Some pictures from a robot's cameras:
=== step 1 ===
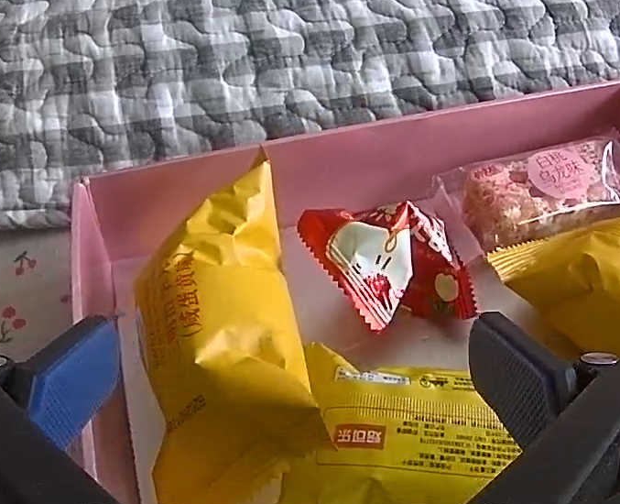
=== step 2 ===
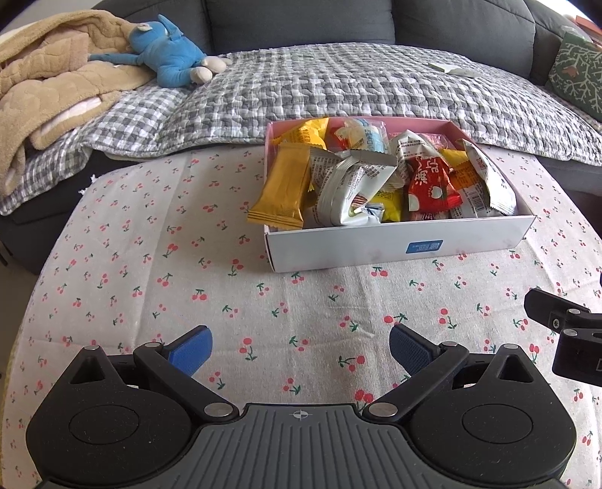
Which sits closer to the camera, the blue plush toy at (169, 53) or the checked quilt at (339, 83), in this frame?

That's the checked quilt.

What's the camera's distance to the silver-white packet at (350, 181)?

That's 7.4 inches.

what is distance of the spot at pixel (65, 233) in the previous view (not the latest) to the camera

Roughly 11.4 inches.

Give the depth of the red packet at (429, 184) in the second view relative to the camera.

8.5 inches from the camera.

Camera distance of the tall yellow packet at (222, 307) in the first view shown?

Close to 7.4 inches.

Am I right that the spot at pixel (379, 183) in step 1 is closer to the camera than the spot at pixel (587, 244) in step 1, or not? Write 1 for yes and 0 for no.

0

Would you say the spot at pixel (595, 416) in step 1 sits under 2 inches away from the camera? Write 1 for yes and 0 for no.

0

